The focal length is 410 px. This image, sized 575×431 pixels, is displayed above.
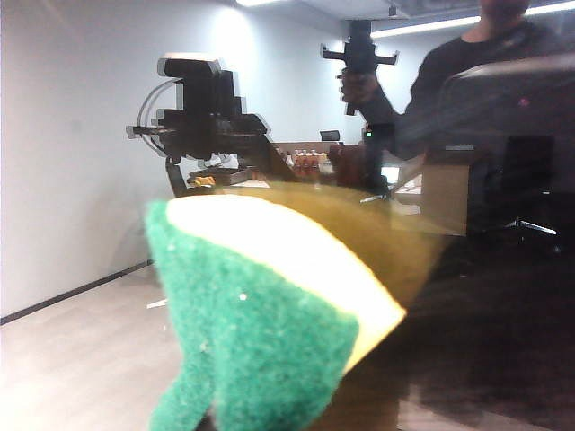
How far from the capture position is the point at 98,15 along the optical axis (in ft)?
10.468

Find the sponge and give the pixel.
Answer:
[270, 333]

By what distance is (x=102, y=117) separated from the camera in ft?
10.818

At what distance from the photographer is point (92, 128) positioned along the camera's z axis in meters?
3.253

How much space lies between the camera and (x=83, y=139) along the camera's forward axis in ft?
10.541

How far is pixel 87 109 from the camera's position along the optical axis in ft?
10.529

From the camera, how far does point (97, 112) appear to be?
3.263m

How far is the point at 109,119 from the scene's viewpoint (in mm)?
3334

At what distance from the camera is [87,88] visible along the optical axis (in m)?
3.189

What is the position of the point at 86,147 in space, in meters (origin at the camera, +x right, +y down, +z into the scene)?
(-1.627, -0.526, 3.245)
